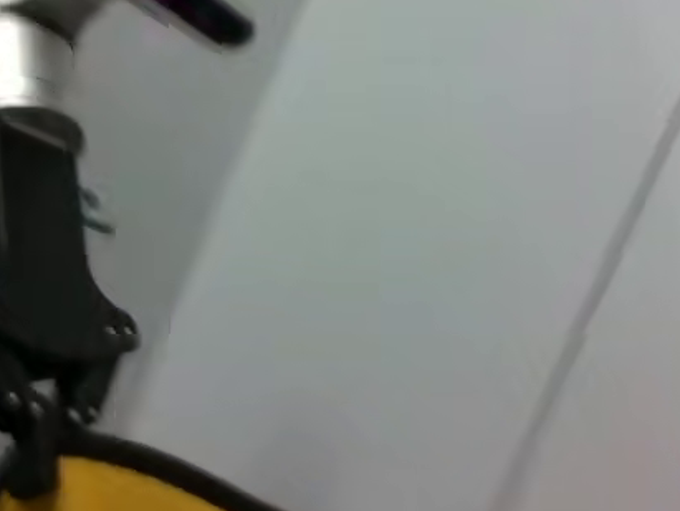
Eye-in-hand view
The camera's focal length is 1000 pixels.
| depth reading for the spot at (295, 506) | 74.2 centimeters |
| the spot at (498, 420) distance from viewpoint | 63.9 centimeters |
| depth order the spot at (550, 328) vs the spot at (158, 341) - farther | the spot at (158, 341) |
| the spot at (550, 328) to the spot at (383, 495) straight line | 16.5 centimeters |
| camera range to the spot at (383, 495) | 68.9 centimeters |
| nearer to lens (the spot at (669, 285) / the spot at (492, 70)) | the spot at (669, 285) |
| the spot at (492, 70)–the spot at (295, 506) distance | 34.6 centimeters |
